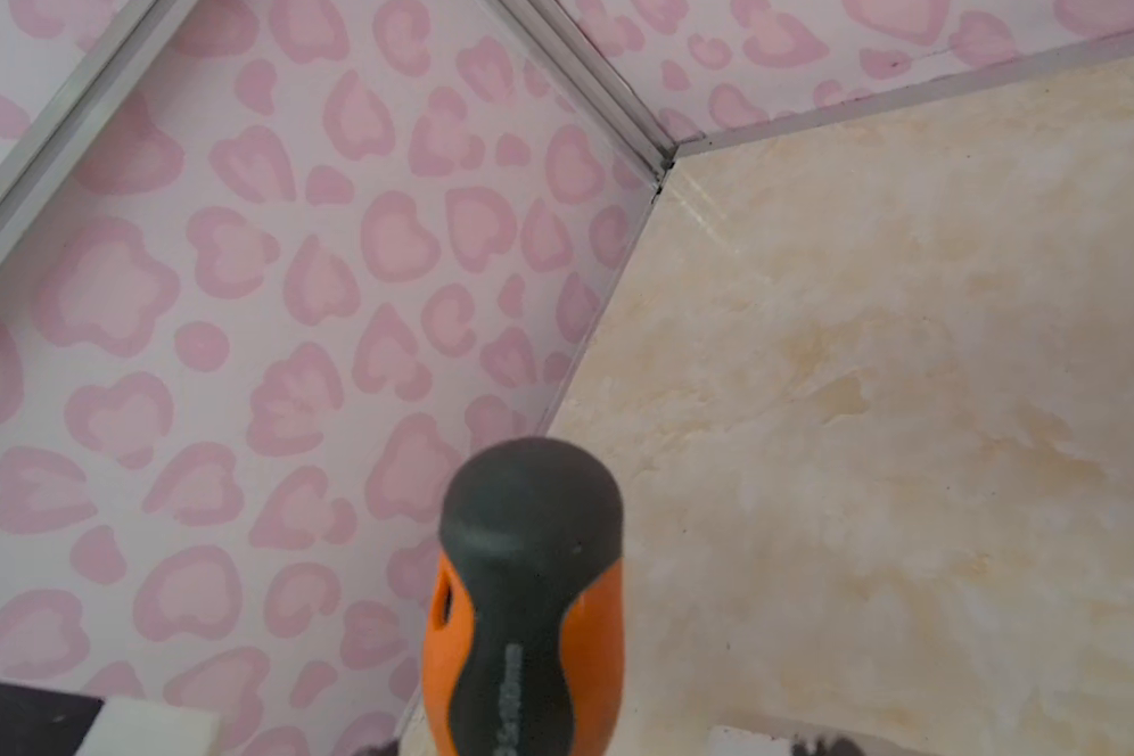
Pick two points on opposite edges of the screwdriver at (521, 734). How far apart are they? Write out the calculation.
True size ≈ 2.6 cm
Opposite edges: (433, 734), (610, 734)
Size in the image = 610 − 433 = 177 px
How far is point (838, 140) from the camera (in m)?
0.578
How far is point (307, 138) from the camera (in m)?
0.597
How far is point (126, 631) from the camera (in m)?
0.540
